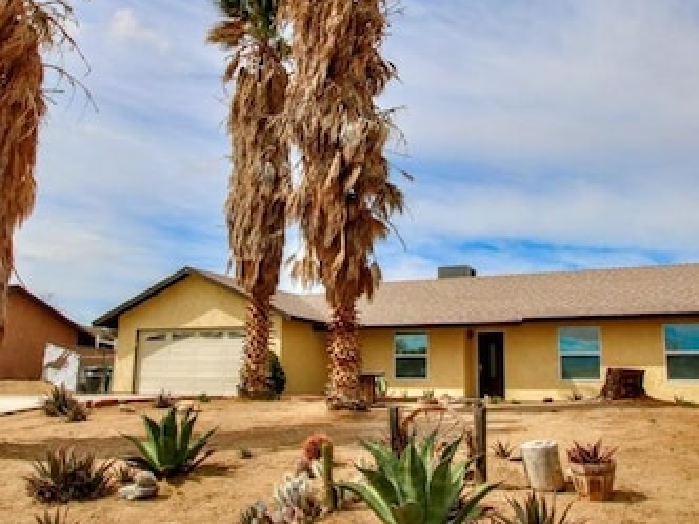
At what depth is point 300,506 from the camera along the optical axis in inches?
282

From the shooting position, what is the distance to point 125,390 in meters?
25.9

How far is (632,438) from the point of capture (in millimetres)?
11053

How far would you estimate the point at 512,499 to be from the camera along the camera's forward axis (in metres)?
7.09

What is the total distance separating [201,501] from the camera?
8178 millimetres

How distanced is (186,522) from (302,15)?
13011 millimetres

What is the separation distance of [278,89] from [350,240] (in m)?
6.83

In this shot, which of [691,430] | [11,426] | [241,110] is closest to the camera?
[691,430]

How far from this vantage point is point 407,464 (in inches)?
248

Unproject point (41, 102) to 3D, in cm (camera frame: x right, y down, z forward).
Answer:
(-553, -290, 1244)

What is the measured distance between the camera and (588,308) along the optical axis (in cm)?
2144

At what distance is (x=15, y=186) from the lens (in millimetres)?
12243

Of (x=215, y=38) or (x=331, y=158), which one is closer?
(x=331, y=158)

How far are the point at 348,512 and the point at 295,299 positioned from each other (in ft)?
68.1

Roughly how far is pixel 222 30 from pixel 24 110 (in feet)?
31.9

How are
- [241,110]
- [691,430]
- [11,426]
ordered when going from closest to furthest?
[691,430]
[11,426]
[241,110]

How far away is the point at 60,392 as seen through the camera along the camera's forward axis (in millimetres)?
16107

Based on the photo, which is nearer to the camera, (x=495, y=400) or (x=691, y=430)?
(x=691, y=430)

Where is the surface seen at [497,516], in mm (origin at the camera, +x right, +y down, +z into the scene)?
(1422, 2408, 6456)

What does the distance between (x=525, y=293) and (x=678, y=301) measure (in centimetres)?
531

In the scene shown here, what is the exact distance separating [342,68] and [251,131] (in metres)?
4.59

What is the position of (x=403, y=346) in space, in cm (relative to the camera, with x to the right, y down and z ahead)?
(199, 302, 2452)

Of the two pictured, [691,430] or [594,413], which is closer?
[691,430]
